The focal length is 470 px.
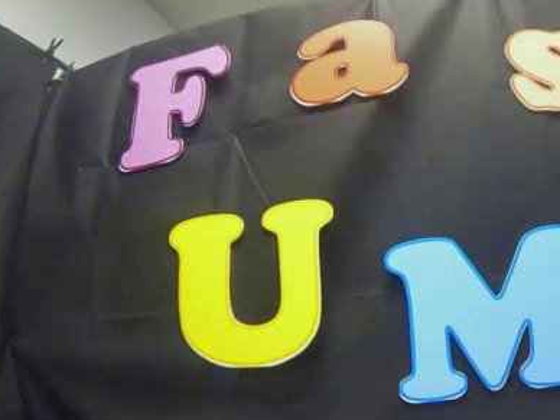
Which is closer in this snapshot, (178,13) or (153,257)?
(153,257)

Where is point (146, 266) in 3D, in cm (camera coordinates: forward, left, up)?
(89.7, 27.2, -11.4)

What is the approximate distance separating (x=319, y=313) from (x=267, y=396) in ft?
0.637

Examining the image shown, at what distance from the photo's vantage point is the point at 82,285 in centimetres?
91.0

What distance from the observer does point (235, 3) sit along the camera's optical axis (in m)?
2.369

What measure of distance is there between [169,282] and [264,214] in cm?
23.5

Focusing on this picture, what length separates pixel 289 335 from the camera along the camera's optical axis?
2.510 ft

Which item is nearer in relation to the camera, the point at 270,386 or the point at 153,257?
the point at 270,386

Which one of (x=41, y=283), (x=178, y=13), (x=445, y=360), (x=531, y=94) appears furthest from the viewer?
(x=178, y=13)

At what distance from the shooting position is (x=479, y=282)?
0.705 m

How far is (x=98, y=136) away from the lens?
1.029 meters

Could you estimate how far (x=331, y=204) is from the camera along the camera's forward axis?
0.822 metres

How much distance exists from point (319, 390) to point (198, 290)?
304mm

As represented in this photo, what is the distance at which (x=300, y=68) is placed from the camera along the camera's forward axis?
950 mm

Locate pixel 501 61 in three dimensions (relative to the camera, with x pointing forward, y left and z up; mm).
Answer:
(823, -418, 363)

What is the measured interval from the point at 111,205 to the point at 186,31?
52.7 cm

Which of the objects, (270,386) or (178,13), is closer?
(270,386)

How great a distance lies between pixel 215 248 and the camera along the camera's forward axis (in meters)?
0.865

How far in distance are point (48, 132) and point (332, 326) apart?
874mm

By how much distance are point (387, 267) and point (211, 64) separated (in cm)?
66.7

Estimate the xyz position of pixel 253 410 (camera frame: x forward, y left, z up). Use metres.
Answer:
(0.756, 0.066, -0.395)

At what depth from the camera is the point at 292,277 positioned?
2.612 ft

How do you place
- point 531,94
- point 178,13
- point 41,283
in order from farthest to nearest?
point 178,13, point 41,283, point 531,94
